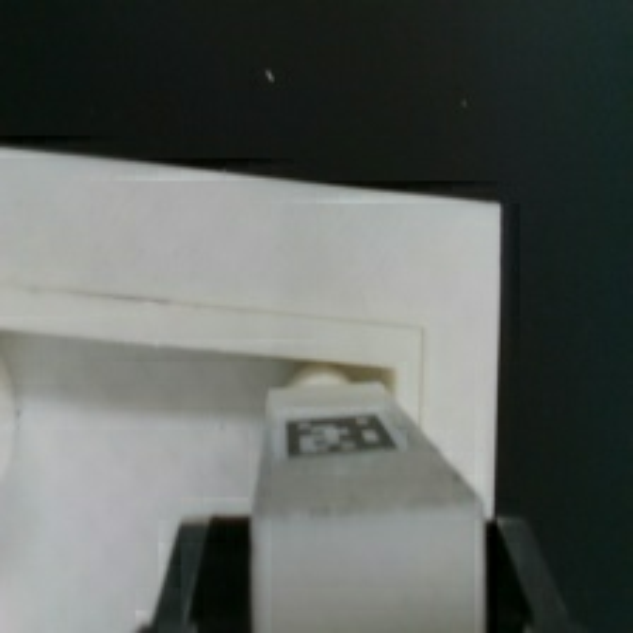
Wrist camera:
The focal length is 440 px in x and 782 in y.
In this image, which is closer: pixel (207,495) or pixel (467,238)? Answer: pixel (467,238)
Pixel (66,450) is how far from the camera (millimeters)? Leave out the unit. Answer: 144
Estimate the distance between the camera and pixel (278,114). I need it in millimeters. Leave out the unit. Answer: 147
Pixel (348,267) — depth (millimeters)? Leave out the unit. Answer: 120
